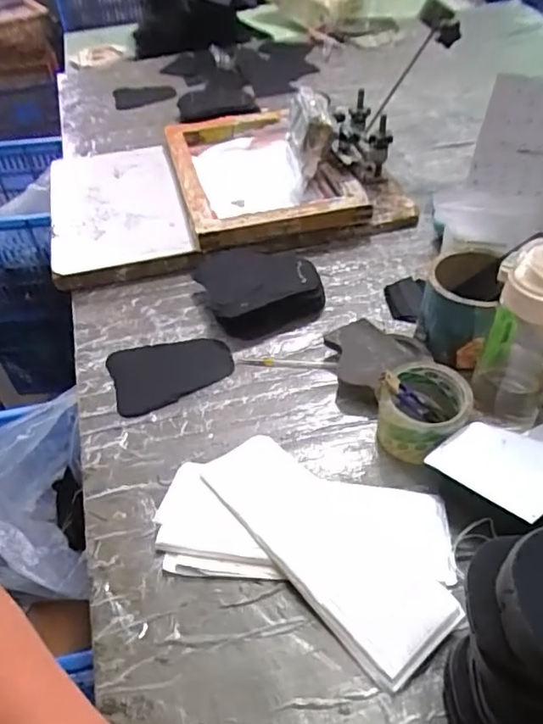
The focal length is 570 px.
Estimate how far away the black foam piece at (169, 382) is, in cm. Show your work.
Edge pixels: (114, 387), (232, 356)
Real size ~ 15.1 cm
Size in pixels = sqrt((232 - 114)**2 + (387 - 356)**2) = 122 px
Depth = focal length * real size / size in pixels = 570 * 15.1 / 122 = 70.5 cm
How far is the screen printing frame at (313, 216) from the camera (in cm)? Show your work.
Edge pixels: (183, 207), (359, 182)
Real size ~ 29.5 cm
Size in pixels = sqrt((359 - 183)**2 + (207 - 182)**2) = 178 px
Depth = focal length * real size / size in pixels = 570 * 29.5 / 178 = 94.5 cm
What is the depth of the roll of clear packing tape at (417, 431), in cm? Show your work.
Edge pixels: (420, 360), (420, 464)
Real size ~ 10.9 cm
Size in pixels = 464 - 360 = 104 px
Depth = focal length * real size / size in pixels = 570 * 10.9 / 104 = 59.7 cm
